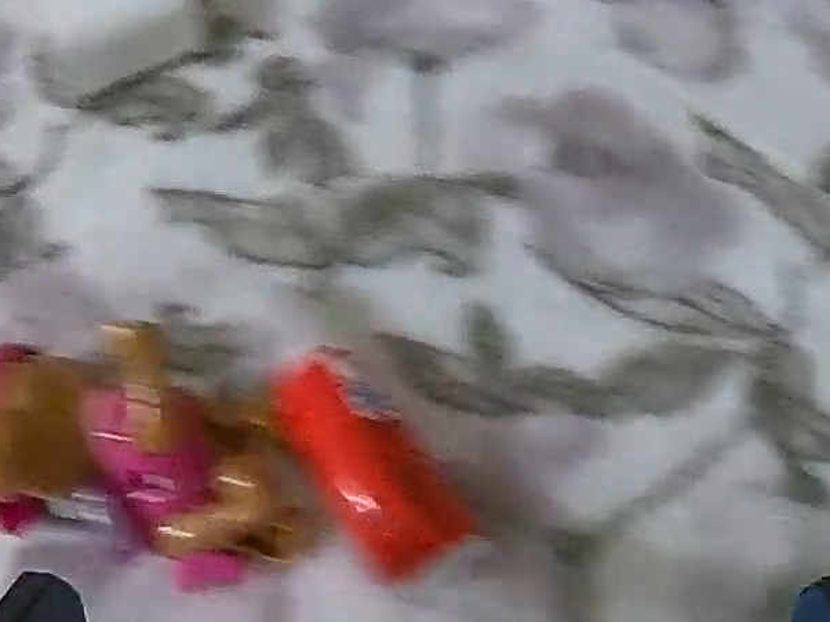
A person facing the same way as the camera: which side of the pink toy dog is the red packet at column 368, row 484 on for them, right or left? right
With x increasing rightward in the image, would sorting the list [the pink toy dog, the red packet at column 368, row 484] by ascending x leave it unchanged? yes
